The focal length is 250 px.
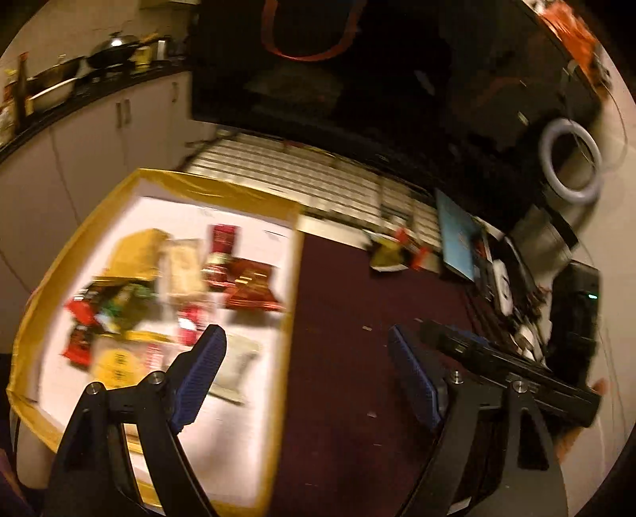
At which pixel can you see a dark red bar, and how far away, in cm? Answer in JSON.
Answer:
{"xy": [222, 242], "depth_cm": 25.2}

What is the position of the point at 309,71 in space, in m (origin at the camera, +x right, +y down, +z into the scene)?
(0.002, -0.282, 0.284)

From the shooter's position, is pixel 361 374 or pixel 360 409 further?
pixel 361 374

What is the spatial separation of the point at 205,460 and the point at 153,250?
18.1cm

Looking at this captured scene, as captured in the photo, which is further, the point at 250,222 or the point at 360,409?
the point at 250,222

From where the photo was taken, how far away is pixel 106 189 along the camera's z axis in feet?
2.60

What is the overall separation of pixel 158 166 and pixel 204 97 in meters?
1.08

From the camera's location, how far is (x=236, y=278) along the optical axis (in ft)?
0.72

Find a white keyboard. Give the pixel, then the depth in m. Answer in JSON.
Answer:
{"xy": [301, 187], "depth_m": 0.331}

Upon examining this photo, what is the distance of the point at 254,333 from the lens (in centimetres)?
20.8

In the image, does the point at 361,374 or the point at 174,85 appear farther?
the point at 174,85

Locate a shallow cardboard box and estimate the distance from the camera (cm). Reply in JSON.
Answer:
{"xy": [291, 278], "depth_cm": 24.7}

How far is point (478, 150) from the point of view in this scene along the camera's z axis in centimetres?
31.7

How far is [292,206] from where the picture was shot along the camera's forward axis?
29.2cm

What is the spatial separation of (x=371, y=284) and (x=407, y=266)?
7.9cm

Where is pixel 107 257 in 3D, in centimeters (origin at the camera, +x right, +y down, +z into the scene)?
(-21.8, -0.4, 20.2)

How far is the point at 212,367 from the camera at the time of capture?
0.307 feet

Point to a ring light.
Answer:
[568, 160]

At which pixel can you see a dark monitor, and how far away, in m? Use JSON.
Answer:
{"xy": [377, 80], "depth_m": 0.277}

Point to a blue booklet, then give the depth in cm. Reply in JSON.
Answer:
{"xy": [456, 238], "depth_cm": 36.2}

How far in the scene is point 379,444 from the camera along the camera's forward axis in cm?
16.6

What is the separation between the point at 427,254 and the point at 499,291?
0.15 m

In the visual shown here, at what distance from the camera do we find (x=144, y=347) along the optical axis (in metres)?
0.15
